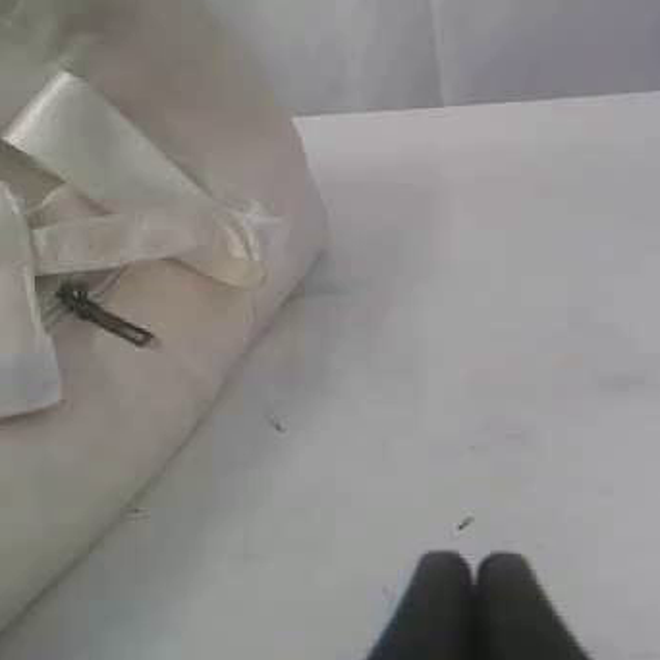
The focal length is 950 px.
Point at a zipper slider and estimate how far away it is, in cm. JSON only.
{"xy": [76, 294], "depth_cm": 35.4}
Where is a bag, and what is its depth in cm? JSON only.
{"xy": [83, 207], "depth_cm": 38.0}
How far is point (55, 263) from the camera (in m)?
0.35
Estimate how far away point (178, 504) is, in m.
0.38
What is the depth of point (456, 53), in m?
0.75
